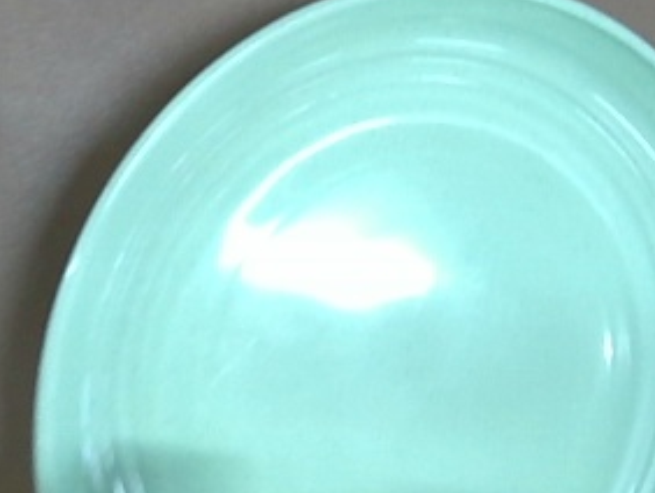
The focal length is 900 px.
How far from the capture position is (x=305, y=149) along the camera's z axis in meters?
0.21

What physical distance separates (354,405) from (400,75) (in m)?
0.08

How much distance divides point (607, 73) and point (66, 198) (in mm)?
133

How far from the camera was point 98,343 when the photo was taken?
0.604ft

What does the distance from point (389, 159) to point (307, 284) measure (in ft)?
0.12

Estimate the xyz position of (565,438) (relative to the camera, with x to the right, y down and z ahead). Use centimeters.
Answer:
(6.5, 5.2, 24.2)

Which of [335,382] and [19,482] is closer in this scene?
[19,482]

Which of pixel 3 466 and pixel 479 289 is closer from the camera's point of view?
pixel 3 466

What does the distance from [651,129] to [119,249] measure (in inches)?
5.42

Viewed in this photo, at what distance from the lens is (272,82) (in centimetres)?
19.2

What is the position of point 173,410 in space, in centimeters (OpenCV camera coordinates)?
(-3.4, 3.7, 20.1)

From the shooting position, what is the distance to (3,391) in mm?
194

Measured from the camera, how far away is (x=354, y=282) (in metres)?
0.22

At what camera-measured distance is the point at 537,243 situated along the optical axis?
23.4 cm

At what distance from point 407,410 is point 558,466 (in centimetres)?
5.0

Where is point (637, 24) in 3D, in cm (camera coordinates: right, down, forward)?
(8.6, -6.2, 24.9)

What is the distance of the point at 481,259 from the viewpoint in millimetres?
229

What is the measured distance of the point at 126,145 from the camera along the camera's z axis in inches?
7.87

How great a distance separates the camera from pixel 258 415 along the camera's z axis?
21.0 centimetres

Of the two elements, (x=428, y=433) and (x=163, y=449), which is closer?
(x=163, y=449)

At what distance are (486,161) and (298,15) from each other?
0.216 ft

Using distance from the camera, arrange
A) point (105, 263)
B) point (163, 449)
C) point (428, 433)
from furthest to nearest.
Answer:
point (428, 433), point (163, 449), point (105, 263)

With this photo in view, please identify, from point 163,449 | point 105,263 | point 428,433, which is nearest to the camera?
point 105,263
